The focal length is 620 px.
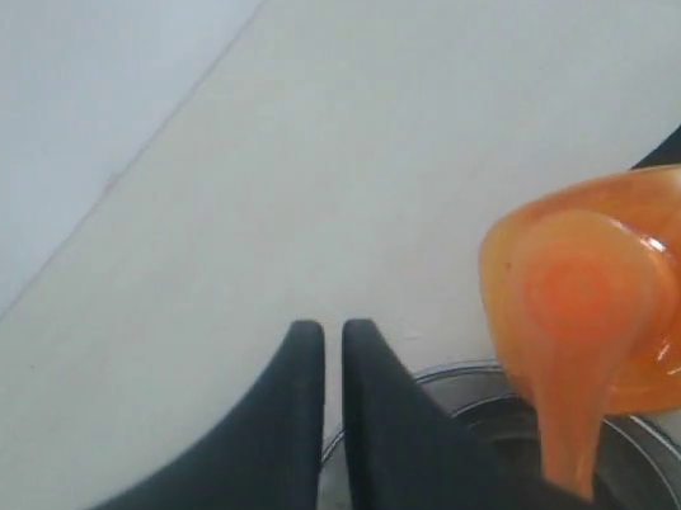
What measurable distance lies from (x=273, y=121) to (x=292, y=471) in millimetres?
452

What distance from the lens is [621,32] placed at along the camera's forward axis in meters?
0.441

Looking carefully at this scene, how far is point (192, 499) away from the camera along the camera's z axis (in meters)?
0.062

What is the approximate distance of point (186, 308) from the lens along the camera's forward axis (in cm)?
46.9

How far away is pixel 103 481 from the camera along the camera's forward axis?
0.449 meters

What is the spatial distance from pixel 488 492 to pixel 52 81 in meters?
0.430

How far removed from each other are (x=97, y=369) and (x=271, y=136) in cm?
22.4

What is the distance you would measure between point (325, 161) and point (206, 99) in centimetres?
12.7

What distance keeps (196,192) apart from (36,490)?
24.8cm

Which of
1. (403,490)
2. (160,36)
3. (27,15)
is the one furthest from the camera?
(160,36)

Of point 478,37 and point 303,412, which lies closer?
point 303,412

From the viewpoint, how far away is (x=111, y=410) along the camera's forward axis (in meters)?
0.465

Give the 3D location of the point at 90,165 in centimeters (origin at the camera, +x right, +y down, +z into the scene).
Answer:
(-19.5, -7.0, 48.5)

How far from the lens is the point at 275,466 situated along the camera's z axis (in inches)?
2.76

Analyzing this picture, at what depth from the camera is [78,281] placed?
1.665 feet

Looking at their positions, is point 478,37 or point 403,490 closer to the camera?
point 403,490

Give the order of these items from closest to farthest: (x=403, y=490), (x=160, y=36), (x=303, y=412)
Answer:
(x=403, y=490)
(x=303, y=412)
(x=160, y=36)

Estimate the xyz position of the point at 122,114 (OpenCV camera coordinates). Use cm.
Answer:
(-16.8, -10.8, 47.9)

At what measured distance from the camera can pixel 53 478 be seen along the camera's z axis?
0.461 m

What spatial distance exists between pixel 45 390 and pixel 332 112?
0.309 metres

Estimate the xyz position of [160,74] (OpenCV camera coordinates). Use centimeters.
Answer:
(-14.1, -14.2, 48.5)

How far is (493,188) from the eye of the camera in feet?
1.417

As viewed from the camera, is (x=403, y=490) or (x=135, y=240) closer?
(x=403, y=490)
